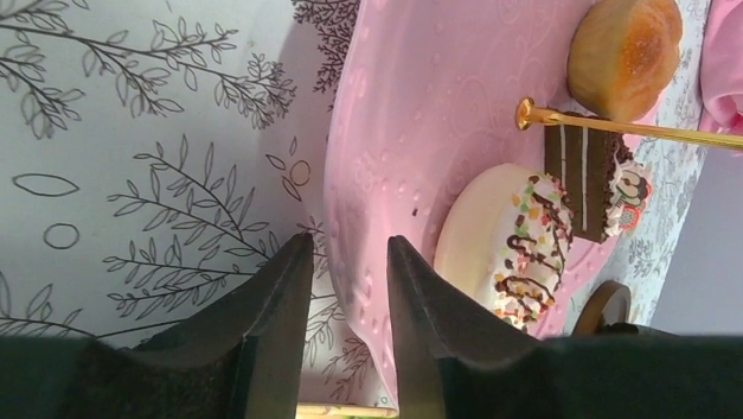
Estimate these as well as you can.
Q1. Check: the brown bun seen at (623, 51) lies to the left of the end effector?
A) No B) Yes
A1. A)

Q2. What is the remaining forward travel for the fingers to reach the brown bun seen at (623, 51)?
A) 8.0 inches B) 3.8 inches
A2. B)

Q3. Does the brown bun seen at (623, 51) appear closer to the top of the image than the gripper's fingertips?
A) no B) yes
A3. B)

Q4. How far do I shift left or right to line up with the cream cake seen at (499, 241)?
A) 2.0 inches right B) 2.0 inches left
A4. A)

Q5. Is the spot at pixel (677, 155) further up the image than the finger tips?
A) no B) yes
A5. B)

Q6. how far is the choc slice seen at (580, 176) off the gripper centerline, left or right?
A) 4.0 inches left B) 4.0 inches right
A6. B)

